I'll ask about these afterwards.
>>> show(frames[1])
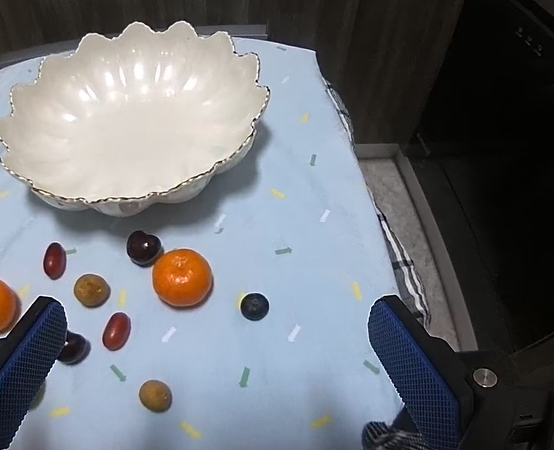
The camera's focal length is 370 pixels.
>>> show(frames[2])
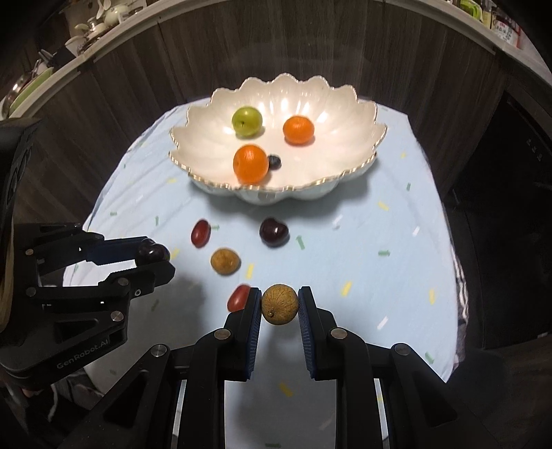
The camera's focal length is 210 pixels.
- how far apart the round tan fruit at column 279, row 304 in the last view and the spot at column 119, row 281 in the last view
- approx. 9.5 cm
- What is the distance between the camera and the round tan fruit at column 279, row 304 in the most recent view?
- approx. 10.5 cm
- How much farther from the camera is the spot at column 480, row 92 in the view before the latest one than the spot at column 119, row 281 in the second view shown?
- 52.0 cm
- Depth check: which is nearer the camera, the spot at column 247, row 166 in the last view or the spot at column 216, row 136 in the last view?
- the spot at column 247, row 166 in the last view
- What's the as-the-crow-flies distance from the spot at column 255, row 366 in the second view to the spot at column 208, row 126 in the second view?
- approx. 33.6 cm
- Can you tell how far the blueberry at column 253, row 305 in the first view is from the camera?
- approx. 28.1 cm
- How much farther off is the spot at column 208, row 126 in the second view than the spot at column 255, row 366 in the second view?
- approx. 13.1 cm
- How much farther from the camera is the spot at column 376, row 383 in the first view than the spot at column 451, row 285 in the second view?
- 9.0 cm
